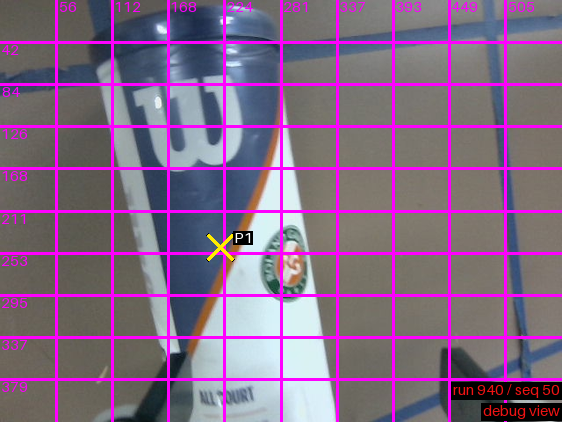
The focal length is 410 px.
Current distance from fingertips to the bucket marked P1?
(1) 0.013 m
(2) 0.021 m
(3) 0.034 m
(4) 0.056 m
4
